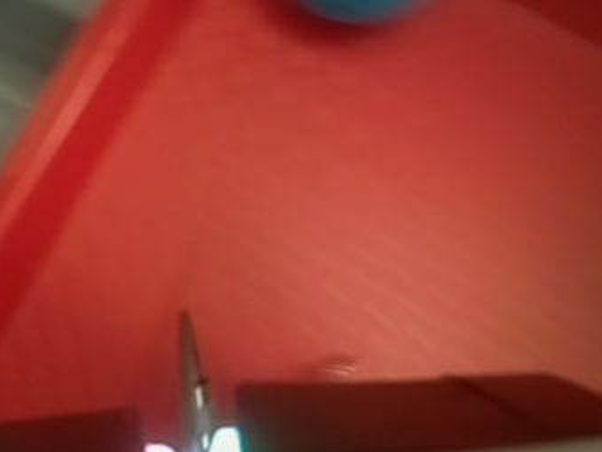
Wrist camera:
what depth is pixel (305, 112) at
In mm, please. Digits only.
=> 151
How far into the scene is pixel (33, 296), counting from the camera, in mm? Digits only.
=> 141
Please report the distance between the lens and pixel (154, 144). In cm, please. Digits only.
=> 14.8
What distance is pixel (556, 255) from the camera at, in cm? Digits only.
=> 14.9
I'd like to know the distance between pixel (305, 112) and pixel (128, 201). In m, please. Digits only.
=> 0.050
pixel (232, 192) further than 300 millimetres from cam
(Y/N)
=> N.
